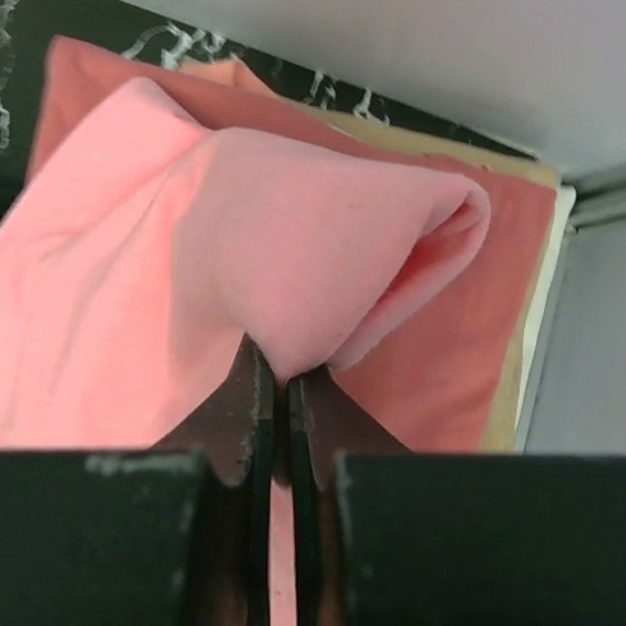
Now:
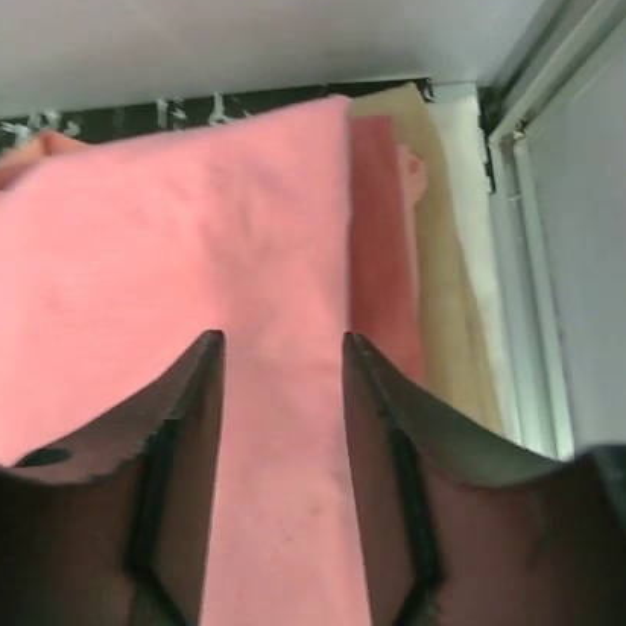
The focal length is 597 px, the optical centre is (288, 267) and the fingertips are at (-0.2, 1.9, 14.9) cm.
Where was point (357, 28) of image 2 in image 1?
[525, 100]
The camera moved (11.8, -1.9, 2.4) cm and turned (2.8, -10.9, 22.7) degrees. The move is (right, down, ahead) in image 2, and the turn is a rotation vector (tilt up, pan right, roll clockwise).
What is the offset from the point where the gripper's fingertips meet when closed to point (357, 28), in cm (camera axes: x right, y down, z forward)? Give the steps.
Match in image 1: (525, 100)
Lens distortion: small
With the camera's turn undone = (525, 100) rotated by (-2.8, 10.9, -22.7) degrees = (573, 11)
Parallax in x = 573 − 357 = 216 px
Pixels from centre = 573 − 288 = 285 px
Depth = (focal length × move right − pixels from centre × move ahead) / parallax = (597 × 11.8 − 285 × 2.4) / 216 = (7044.6 − 684) / 216 = 6360.6 / 216 = 29.4 cm
Right of the camera = (x − centre x) × depth / focal length = (357 − 288) × 29.4 / 597 = 3.4 cm
Down from the camera = (y − centre y) × depth / focal length = (28 − 267) × 29.4 / 597 = -11.8 cm
From the fingertips = (right, down, depth) − fingertips = (3.4, -11.8, 29.4) − (-0.2, 1.9, 14.9) = (3.6, -13.7, 14.5) cm
Between the fingers? no
